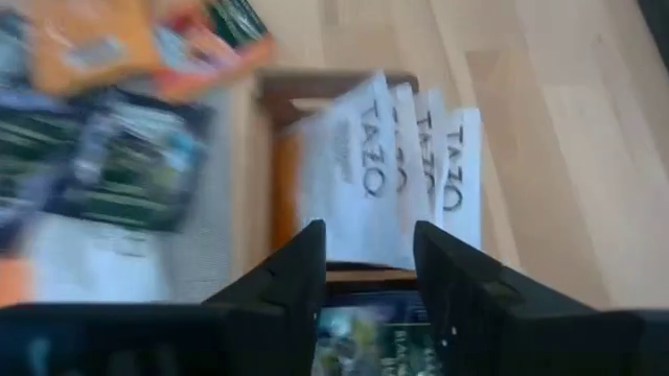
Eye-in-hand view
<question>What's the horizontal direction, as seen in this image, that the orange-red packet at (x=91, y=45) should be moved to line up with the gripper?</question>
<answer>Right.</answer>
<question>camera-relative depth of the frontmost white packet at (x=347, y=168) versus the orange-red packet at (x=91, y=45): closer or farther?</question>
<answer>Closer.</answer>
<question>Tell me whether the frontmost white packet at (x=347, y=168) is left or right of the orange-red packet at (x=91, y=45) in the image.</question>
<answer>Right.</answer>
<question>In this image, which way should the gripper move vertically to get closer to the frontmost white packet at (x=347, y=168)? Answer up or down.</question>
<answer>Up.</answer>
